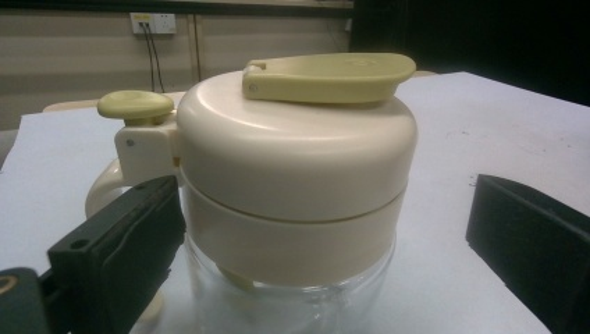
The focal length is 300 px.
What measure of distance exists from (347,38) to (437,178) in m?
1.665

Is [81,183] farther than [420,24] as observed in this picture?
No

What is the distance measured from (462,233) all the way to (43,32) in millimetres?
1414

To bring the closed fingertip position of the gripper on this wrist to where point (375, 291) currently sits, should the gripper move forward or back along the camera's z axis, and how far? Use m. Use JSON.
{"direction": "forward", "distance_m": 0.064}

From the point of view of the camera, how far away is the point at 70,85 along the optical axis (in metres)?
1.175

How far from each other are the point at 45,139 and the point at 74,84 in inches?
44.27

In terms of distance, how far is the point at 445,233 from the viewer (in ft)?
0.735

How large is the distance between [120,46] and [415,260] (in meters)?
1.395

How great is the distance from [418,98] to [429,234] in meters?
0.334

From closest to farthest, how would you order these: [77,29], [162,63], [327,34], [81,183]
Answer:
[81,183] < [77,29] < [162,63] < [327,34]

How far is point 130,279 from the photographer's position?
68mm

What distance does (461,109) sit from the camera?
0.465 meters

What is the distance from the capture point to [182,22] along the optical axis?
131.3 cm

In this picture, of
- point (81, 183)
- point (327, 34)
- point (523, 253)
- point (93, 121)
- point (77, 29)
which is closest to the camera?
point (523, 253)

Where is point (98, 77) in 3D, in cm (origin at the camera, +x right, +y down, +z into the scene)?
(-80.0, -36.6, 121.6)

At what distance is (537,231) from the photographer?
0.207 feet

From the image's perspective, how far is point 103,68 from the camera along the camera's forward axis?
1.213 m

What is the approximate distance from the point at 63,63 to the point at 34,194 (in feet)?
3.942

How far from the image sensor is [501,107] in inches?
19.04

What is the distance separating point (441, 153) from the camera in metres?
0.332

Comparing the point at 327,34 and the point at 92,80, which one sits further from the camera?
the point at 327,34

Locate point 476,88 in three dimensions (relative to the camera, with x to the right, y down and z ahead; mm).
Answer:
(346, -150, 572)

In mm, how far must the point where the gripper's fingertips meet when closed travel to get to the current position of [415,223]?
147

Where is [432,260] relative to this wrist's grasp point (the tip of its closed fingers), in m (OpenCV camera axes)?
(0.082, 0.055, 0.087)

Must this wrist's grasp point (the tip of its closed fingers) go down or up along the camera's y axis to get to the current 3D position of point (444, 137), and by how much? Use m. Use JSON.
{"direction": "up", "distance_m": 0.045}

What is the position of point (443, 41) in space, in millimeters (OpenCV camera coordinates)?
(573, -489, 1162)

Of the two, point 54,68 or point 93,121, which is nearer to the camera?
point 93,121
